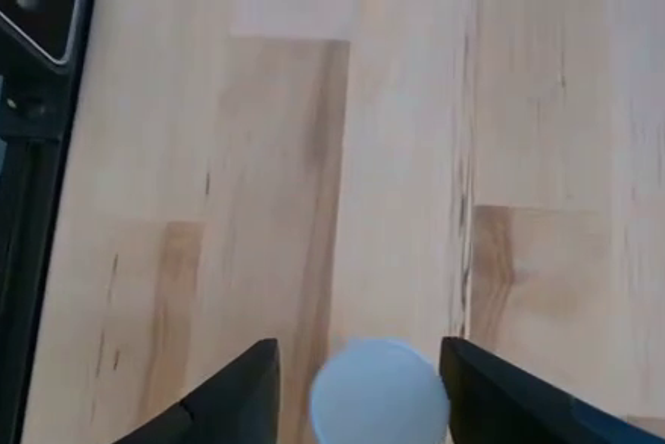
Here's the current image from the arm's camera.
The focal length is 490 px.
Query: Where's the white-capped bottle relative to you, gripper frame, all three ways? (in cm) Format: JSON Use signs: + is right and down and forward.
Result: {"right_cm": 0.0, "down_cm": 0.1, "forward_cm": -1.7}
